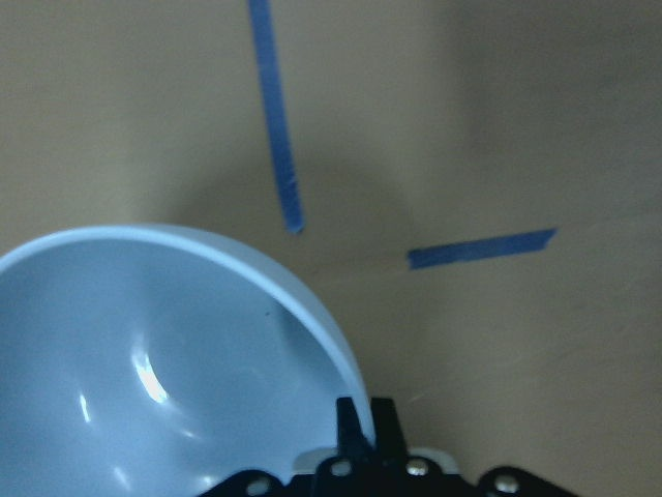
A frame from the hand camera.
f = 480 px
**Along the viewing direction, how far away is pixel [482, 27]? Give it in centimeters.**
22.0 centimeters.

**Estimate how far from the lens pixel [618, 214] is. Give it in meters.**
0.233 meters.

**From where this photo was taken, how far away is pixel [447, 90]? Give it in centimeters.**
22.6 centimeters.

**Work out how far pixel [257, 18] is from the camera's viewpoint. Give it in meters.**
0.222 meters.

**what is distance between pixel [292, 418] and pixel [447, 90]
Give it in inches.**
6.4 inches.

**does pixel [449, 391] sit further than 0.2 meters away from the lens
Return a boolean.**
True

